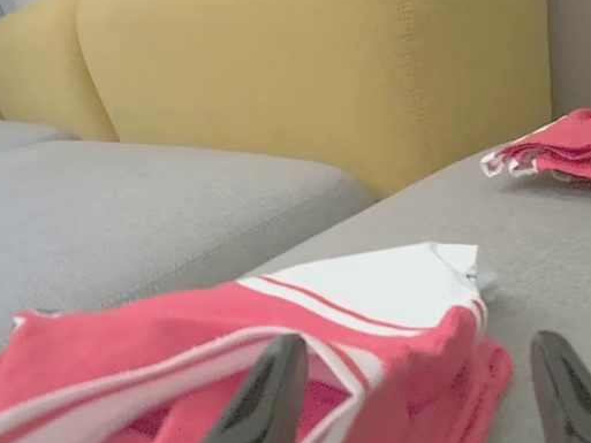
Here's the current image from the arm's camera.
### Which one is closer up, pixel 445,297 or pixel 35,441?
Pixel 35,441

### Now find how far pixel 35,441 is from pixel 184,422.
3.6 cm

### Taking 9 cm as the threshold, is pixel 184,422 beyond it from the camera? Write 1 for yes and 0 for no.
1

